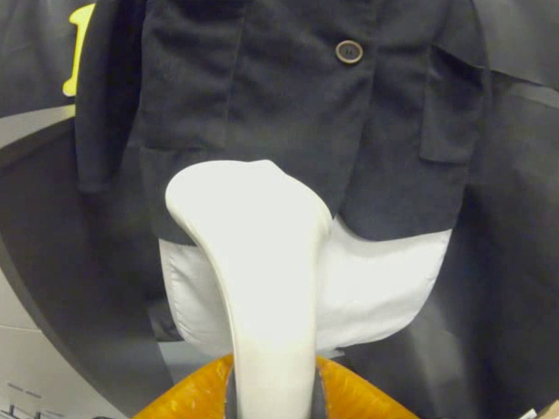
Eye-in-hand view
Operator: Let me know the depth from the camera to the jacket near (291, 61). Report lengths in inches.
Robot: 7.7 in.
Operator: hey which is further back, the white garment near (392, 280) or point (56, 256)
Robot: The white garment near (392, 280).
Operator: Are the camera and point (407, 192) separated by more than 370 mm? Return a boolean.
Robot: False
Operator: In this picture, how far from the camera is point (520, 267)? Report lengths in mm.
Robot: 424 mm.
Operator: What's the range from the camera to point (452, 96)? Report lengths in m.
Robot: 0.236 m.
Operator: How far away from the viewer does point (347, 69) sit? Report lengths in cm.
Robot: 20.2 cm.
